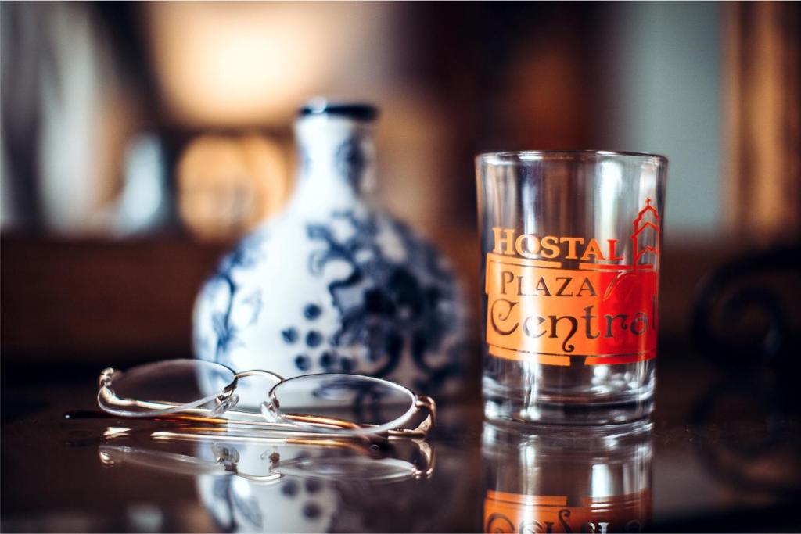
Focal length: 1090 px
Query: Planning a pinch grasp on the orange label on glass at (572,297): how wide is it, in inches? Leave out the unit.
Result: 2.4
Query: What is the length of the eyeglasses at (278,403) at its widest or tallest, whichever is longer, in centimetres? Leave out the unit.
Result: 13.4
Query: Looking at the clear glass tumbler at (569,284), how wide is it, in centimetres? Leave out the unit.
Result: 6.3
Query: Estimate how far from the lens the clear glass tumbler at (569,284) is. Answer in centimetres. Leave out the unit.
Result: 39.2
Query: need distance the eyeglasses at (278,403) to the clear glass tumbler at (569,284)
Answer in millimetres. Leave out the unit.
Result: 117
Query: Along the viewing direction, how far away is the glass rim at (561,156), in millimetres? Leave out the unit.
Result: 389
